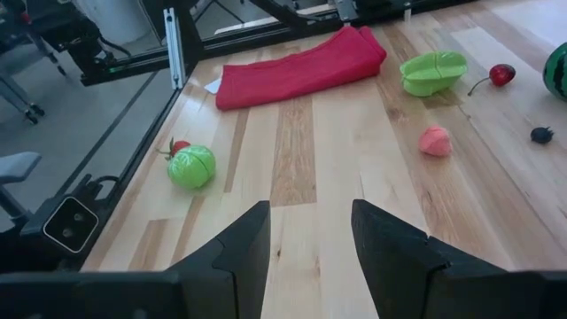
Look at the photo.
| wrist cam up-down from the gripper's centerline to the fruit at (502, 72) | up: 37 millimetres |
| the fruit at (502, 72) horizontal side vs hand | right |
| fingertip plane to the fruit at (502, 72) | 236 millimetres |
